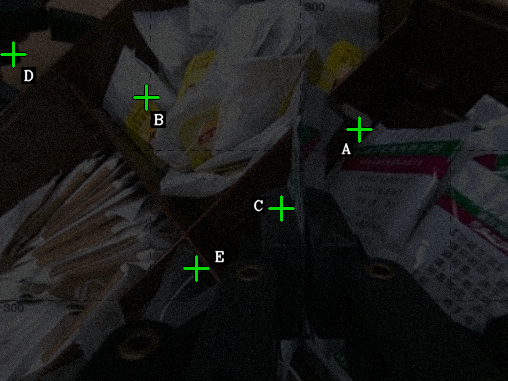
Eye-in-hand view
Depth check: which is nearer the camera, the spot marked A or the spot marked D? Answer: The spot marked A
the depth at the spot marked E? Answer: 12.5 cm
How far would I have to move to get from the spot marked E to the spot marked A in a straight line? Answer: 9.6 cm
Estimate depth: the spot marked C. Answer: 9.5 cm
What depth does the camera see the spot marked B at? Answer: 17.6 cm
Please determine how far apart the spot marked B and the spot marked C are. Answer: 11.4 cm
